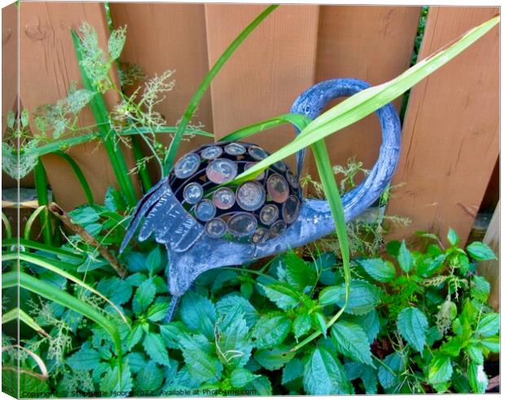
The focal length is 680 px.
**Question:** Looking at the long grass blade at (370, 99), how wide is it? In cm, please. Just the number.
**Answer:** 2.1

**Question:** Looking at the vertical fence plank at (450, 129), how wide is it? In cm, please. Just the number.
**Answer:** 12.8

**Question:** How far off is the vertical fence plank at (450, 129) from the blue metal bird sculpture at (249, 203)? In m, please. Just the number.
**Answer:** 0.318

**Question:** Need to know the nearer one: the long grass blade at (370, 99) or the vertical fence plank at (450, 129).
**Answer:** long grass blade

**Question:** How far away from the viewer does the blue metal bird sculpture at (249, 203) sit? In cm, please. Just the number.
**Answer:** 78.3

